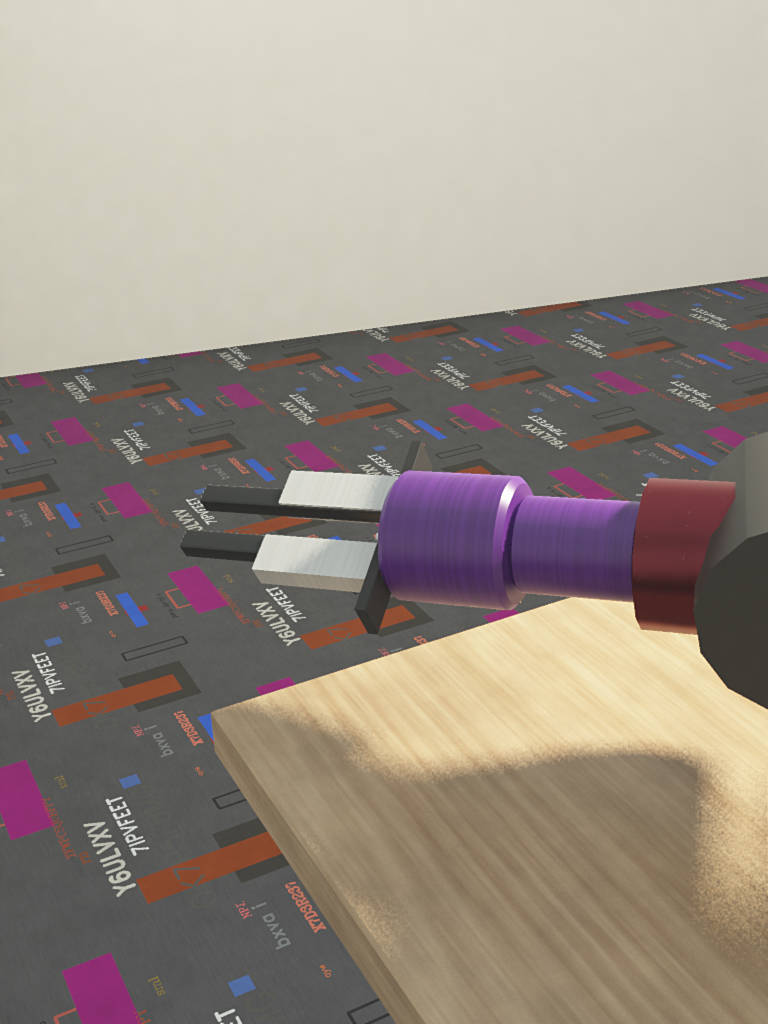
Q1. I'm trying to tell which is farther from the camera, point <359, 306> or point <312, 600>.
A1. point <359, 306>

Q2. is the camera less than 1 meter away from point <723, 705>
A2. yes

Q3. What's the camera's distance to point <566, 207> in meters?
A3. around 3.35 meters

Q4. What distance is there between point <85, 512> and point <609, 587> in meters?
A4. around 1.94 meters

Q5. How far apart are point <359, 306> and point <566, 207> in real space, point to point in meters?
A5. around 0.62 meters

